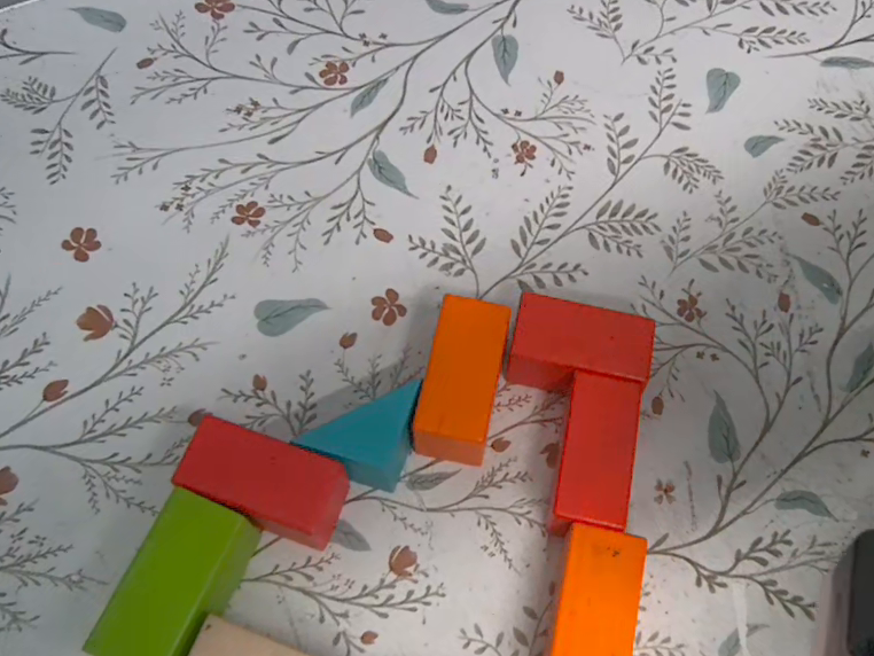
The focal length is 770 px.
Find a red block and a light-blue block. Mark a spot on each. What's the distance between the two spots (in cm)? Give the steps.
Red block: at (268, 478), depth ~ 29.2 cm
Light-blue block: at (368, 440), depth ~ 30.0 cm
Difference across the image ~ 3.8 cm
Depth difference = 30.0 - 29.2 = 0.8 cm
Distance = sqrt(difference across the image**2 + depth difference**2) = sqrt(3.8**2 + 0.8**2) = 3.9 cm
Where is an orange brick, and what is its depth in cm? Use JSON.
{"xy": [606, 560], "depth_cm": 28.9}
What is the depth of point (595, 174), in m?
0.39
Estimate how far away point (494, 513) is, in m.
0.32
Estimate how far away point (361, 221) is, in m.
0.37
